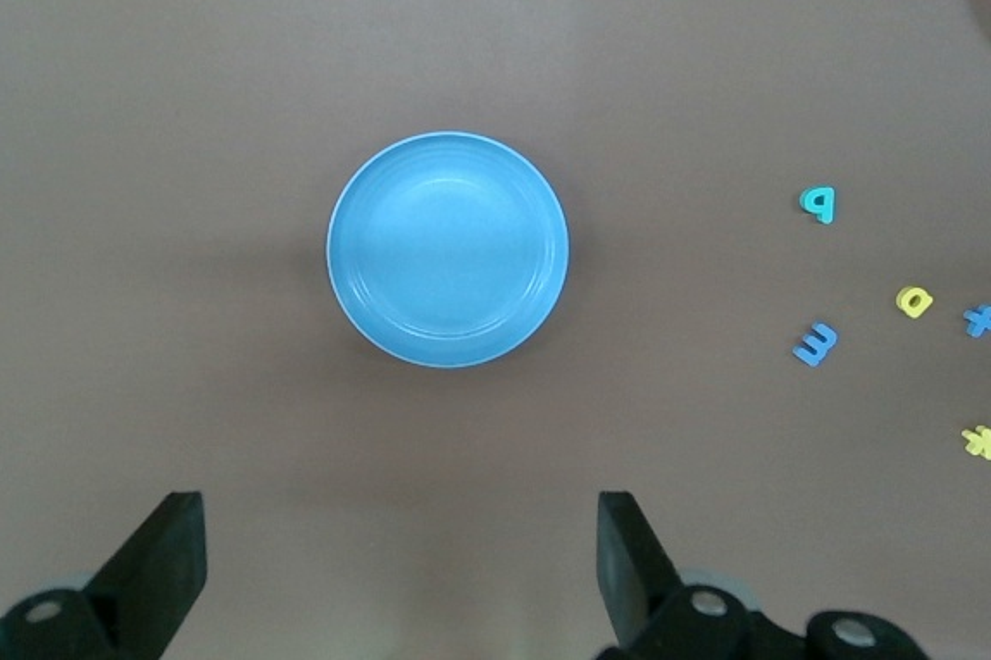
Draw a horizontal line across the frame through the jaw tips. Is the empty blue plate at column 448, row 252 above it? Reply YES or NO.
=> YES.
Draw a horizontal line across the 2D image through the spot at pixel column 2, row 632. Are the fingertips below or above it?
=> Above.
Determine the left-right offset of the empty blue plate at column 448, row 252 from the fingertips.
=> 0.5 inches to the right.
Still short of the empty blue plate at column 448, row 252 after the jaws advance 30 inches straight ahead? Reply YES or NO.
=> NO.
